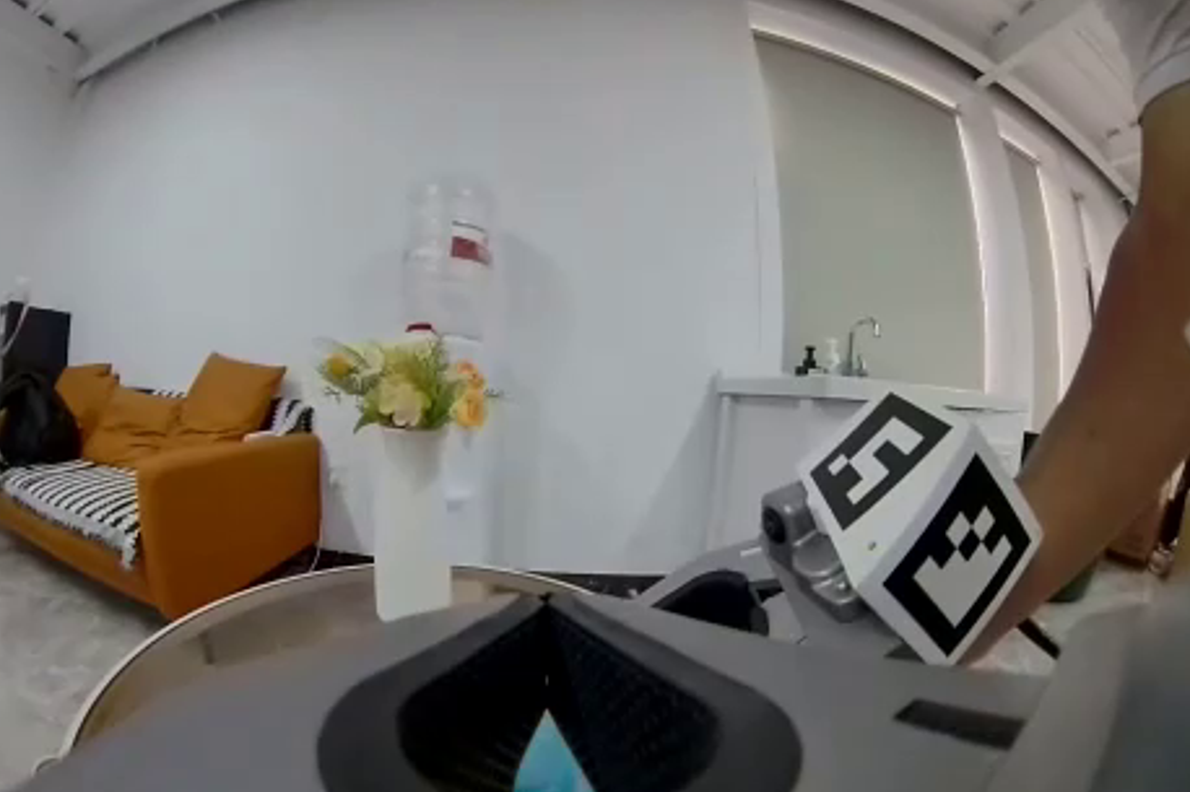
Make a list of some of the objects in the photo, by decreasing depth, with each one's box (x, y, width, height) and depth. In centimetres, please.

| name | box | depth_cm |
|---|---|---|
| orange pillow | [171, 353, 115, 94] | 117.2 |
| white vase | [372, 428, 80, 193] | 42.0 |
| yellow flower bouquet | [317, 335, 182, 96] | 40.7 |

